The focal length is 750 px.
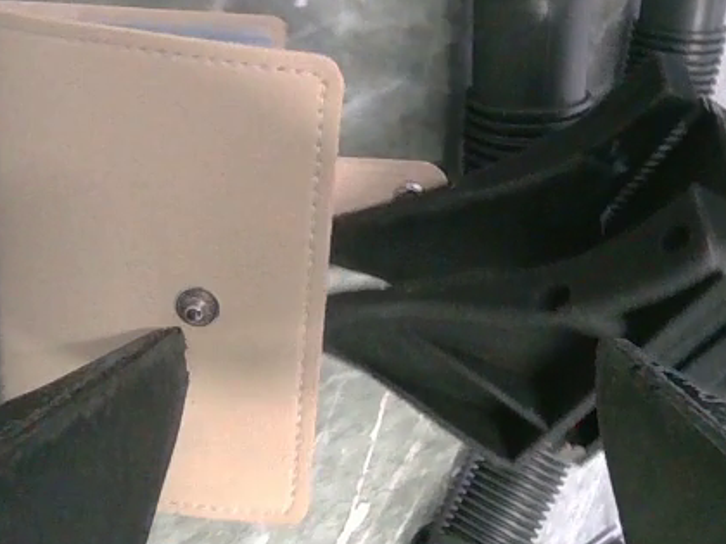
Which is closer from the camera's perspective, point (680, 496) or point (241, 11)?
point (680, 496)

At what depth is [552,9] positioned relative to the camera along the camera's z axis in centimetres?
23.5

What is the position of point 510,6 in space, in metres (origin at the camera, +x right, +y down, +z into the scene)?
(0.048, -0.086, 0.237)

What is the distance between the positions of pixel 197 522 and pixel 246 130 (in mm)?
157

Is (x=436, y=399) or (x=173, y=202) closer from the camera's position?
(x=173, y=202)

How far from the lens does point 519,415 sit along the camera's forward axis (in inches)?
8.55

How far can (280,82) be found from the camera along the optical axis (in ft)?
0.474

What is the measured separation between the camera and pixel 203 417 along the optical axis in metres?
0.173

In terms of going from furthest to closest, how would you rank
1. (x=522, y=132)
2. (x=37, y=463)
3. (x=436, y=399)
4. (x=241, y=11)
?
1. (x=522, y=132)
2. (x=436, y=399)
3. (x=241, y=11)
4. (x=37, y=463)

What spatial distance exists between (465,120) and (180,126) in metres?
0.145

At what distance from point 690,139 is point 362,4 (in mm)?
106

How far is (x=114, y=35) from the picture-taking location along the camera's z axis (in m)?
0.144

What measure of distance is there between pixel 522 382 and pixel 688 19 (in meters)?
0.227

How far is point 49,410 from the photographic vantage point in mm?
104

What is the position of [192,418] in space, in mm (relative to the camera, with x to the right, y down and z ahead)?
(-38, 33, 173)

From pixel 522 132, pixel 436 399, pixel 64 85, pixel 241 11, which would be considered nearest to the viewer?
pixel 64 85

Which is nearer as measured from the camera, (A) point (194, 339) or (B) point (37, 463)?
(B) point (37, 463)

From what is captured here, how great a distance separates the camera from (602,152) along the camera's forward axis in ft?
0.656

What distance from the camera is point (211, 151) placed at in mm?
151

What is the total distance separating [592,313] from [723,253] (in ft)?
0.106

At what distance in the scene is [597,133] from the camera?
0.202m

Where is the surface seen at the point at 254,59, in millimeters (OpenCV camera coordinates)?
(-20, -41, 143)

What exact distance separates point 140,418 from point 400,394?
10.3cm
